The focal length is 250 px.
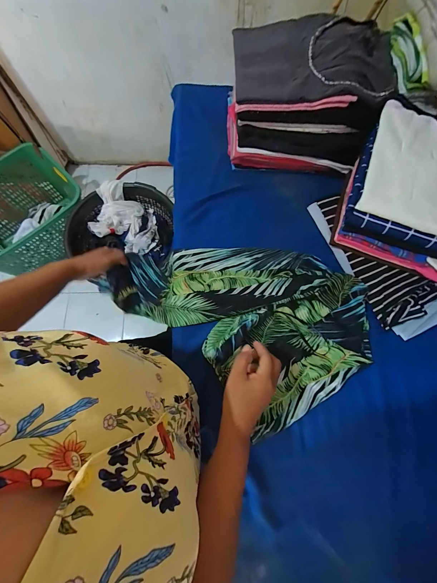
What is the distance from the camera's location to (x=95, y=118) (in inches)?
53.99

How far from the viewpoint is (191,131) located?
571mm

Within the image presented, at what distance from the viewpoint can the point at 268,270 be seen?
0.507m

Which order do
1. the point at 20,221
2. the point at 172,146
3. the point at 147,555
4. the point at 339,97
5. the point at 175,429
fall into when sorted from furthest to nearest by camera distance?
1. the point at 20,221
2. the point at 172,146
3. the point at 339,97
4. the point at 175,429
5. the point at 147,555

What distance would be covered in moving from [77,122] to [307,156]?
56.80 inches

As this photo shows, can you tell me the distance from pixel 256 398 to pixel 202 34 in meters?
1.338

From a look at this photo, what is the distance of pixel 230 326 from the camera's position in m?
0.465

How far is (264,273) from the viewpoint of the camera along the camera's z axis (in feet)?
1.661

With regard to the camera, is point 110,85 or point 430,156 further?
point 110,85

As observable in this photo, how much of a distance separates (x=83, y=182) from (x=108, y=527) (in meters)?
1.826

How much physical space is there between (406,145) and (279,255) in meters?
0.272

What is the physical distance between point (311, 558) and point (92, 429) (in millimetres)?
453

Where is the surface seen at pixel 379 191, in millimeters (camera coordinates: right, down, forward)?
(265, -164, 406)

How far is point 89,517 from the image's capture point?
0.493 feet

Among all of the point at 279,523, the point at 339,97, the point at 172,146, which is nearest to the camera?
the point at 279,523

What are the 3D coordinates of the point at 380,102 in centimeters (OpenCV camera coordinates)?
(29.2, -34.1, 44.6)

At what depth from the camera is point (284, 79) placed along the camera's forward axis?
46.2 centimetres

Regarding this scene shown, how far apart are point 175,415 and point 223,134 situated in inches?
23.49

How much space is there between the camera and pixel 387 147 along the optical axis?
16.38 inches

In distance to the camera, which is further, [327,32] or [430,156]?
[327,32]

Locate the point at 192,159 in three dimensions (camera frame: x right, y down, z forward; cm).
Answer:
(-5.9, -29.6, 55.7)

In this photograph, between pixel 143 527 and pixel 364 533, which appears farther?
pixel 364 533

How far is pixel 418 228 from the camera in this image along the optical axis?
403mm
